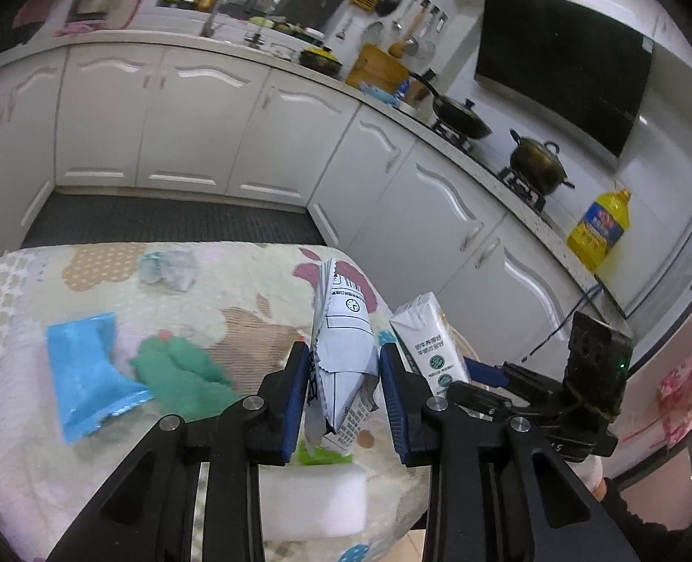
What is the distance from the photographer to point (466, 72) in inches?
49.22

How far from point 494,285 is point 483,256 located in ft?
0.291

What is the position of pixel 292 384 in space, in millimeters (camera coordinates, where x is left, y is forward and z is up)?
(17, 85, -33)

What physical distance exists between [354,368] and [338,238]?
1.214 m

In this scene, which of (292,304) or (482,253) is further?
(482,253)

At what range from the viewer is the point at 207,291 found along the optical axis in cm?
29.6

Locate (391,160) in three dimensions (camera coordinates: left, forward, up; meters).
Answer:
(-0.179, 1.018, 0.472)

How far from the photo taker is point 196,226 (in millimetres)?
1099

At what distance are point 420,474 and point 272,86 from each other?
51.20 inches

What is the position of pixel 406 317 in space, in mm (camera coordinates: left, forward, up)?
(-45, 206, -28)

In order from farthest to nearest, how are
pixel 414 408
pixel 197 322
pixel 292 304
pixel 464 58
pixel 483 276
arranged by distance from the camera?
pixel 464 58 → pixel 483 276 → pixel 292 304 → pixel 197 322 → pixel 414 408

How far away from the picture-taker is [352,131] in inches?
48.00

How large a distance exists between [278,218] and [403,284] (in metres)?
0.788

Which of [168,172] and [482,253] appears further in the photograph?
[168,172]

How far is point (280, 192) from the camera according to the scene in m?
1.399

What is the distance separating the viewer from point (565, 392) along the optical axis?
18.9 centimetres

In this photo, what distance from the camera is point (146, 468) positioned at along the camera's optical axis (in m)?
0.045

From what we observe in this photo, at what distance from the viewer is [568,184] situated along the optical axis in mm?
768

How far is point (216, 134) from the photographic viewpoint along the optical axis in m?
1.005

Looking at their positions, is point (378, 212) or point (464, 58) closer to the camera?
point (378, 212)

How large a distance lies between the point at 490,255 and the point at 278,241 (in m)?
0.938

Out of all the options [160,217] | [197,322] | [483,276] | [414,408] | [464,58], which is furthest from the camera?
[464,58]

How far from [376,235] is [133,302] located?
3.100 feet
